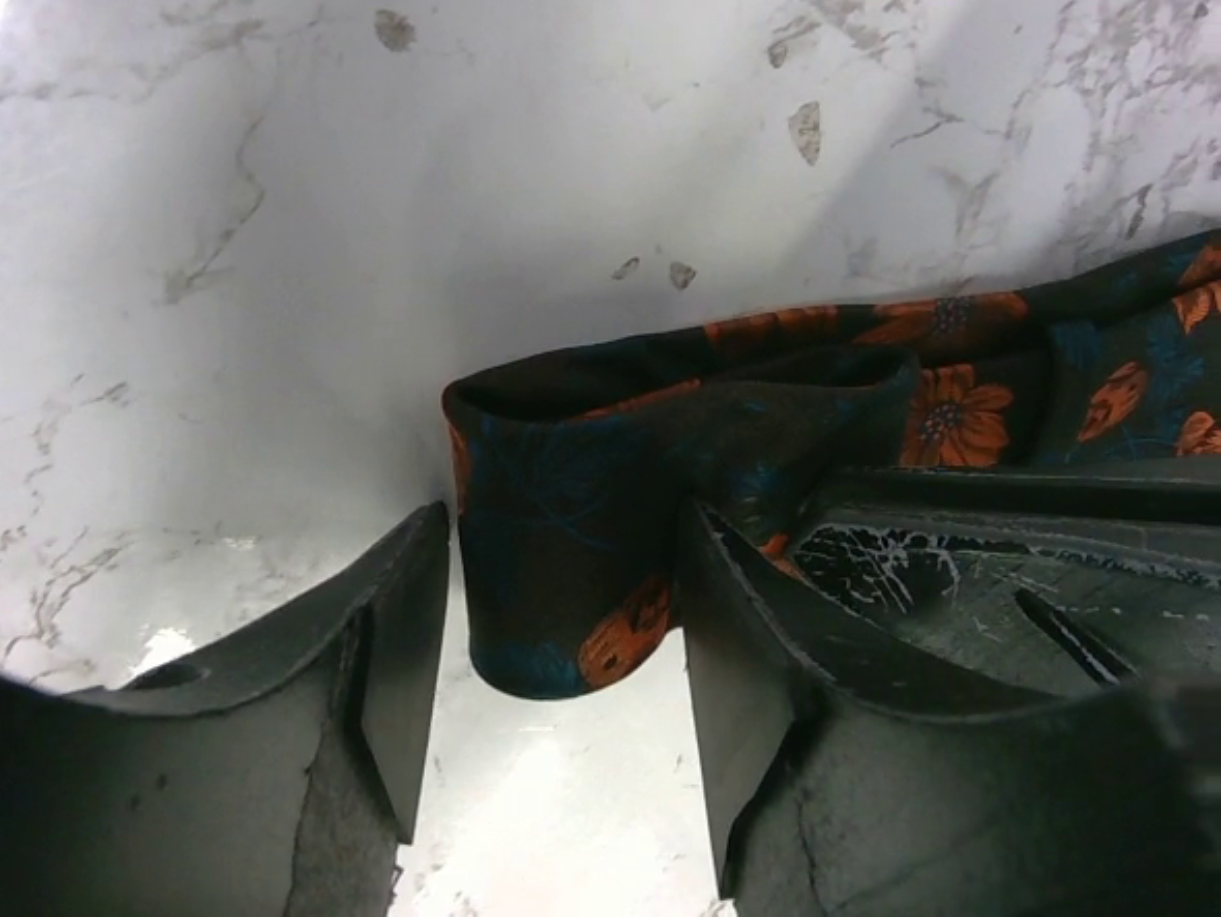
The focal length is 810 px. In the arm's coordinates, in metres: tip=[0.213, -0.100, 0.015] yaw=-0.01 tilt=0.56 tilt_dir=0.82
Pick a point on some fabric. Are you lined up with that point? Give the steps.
Fabric: at (584, 446)
Spot straight below the gripper: (561, 524)
Error right in the picture ≈ -0.001 m
Error up in the picture ≈ 0.023 m
Picture right, in the arm's axes = (cos(yaw), sin(yaw)) = (cos(-0.01), sin(-0.01)) = (1.000, -0.010)
Picture up, in the arm's axes = (-sin(yaw), cos(yaw)) = (0.010, 1.000)
Move = error right · picture right + error up · picture up = -0.001 · (1.000, -0.010) + 0.023 · (0.010, 1.000) = (-0.001, 0.023) m
New position = tip + move = (0.213, -0.100) + (-0.001, 0.023) = (0.212, -0.077) m
Distance to move = √((-0.001)² + 0.023²) = 0.023 m
Lined up (within 0.02 m)? 0.023 ≥ 0.02, so no
